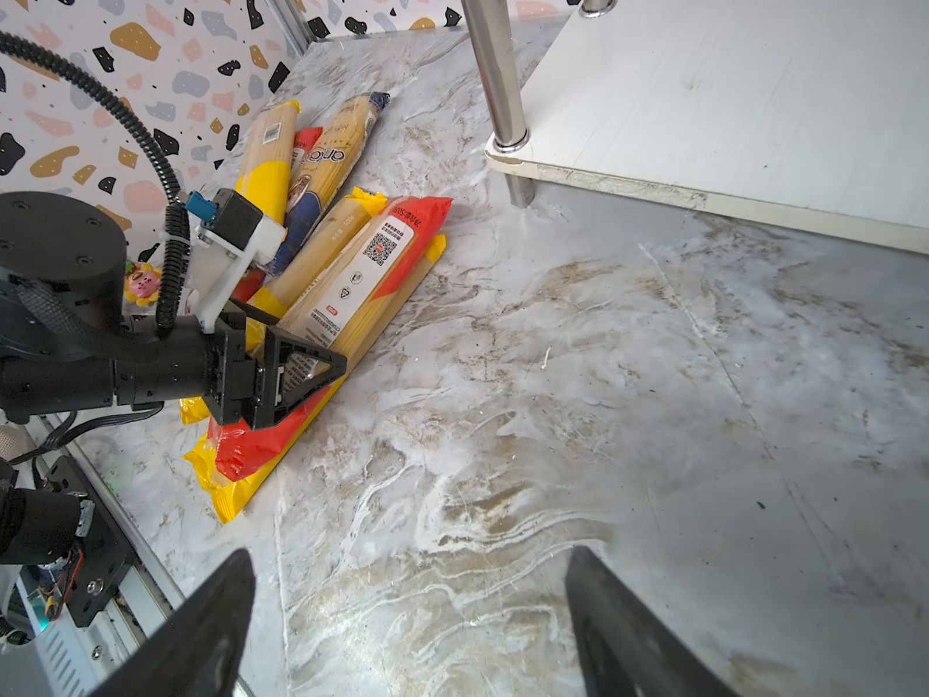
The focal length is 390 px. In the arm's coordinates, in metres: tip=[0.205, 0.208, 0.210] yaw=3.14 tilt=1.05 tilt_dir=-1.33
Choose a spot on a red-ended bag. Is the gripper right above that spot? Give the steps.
Red-ended bag: at (380, 259)
Spot straight below the gripper: (525, 582)
Offset right in the image ≈ -0.075 m
Offset up in the image ≈ 0.224 m
Image right, in the arm's axes = (cos(yaw), sin(yaw)) = (cos(3.14), sin(3.14)) = (-1.000, 0.002)
Image up, in the arm's axes = (-sin(yaw), cos(yaw)) = (-0.002, -1.000)
Move = offset right × image right + offset up × image up = -0.075 × (-1.000, 0.002) + 0.224 × (-0.002, -1.000) = (0.075, -0.224) m
Target = tip + move = (0.205, 0.208) + (0.075, -0.224) = (0.280, -0.016) m
Length of the move = √(0.075² + (-0.224)²) = 0.236 m
Lined up (within 0.02 m)? 0.236 ≥ 0.02, so no
